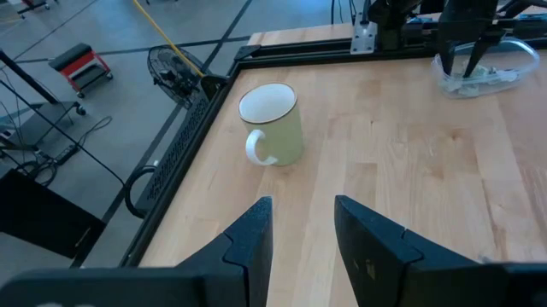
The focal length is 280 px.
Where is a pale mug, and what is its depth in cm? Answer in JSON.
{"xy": [273, 119], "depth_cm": 39.7}
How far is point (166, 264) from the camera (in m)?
0.42
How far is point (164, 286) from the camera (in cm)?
3.5
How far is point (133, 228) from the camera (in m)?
1.56
